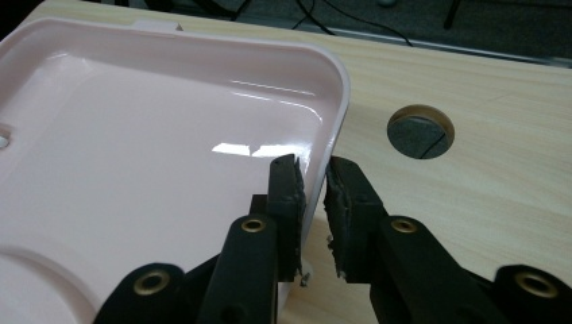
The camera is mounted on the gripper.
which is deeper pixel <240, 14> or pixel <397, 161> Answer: pixel <240, 14>
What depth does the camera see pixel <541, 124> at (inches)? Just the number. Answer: 8.3
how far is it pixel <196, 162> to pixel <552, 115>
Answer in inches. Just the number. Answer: 9.9
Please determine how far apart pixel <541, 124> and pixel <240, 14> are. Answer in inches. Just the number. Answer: 51.9
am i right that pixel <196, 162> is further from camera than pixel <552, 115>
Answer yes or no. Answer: no
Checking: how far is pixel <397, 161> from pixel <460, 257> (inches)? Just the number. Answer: 3.0
